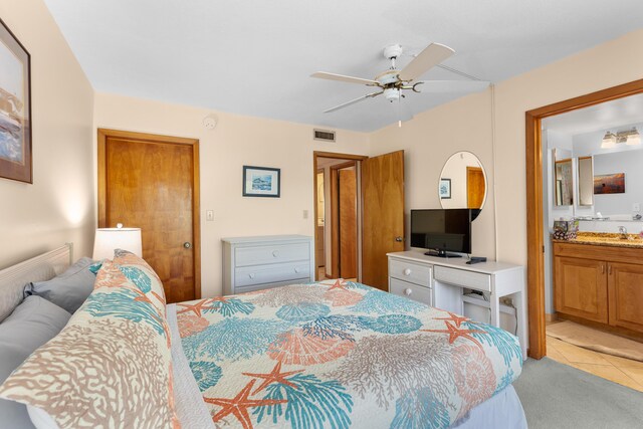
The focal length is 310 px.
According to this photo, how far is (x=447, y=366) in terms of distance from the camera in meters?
1.17

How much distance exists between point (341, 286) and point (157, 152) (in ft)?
7.75

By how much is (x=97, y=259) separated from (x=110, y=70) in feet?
4.86

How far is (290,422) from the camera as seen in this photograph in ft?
2.83

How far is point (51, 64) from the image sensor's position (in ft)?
5.74

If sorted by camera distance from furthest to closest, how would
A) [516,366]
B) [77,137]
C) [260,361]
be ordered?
[77,137] → [516,366] → [260,361]

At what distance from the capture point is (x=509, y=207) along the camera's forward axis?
2.76 m

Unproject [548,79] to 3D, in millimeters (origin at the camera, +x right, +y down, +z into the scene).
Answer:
(1804, -1072, 2467)

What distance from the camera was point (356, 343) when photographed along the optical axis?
133cm

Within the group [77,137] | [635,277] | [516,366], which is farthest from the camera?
[635,277]

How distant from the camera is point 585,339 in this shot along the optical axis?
2969 millimetres

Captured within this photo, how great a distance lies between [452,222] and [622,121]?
7.62ft

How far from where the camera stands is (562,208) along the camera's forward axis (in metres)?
3.76

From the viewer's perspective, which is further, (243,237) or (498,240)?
(243,237)

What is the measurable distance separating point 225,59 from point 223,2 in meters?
0.64

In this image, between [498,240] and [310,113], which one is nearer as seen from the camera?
[498,240]

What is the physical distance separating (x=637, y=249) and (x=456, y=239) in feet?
5.15

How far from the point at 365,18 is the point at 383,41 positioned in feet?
0.91

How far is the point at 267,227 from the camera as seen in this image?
12.1 ft

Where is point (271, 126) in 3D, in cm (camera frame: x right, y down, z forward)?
(-60, -106, 371)

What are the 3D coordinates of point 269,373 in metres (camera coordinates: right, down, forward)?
(-0.18, 0.56, 1.10)

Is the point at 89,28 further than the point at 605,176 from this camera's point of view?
No

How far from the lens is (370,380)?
104 cm
